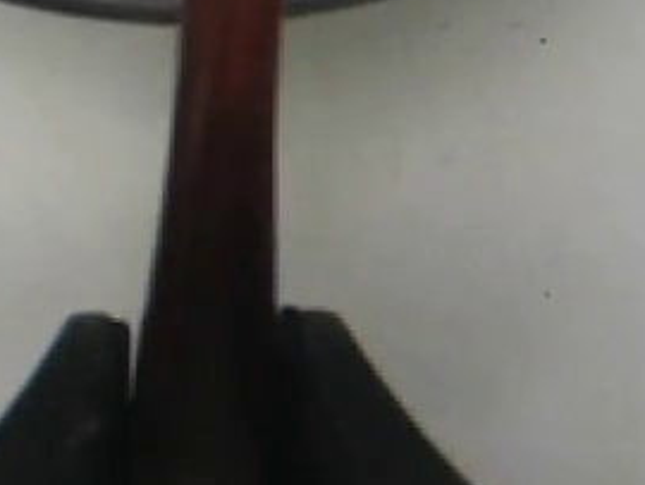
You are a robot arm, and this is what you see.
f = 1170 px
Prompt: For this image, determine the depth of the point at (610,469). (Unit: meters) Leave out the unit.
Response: 0.339

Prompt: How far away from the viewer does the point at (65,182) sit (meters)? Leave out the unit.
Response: 0.219

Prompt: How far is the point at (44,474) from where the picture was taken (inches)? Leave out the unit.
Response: 3.4

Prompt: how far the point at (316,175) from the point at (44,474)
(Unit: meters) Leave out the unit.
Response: 0.153

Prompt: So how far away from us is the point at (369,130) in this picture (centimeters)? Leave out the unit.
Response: 23.0

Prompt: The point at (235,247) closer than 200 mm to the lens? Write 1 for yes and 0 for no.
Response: 1

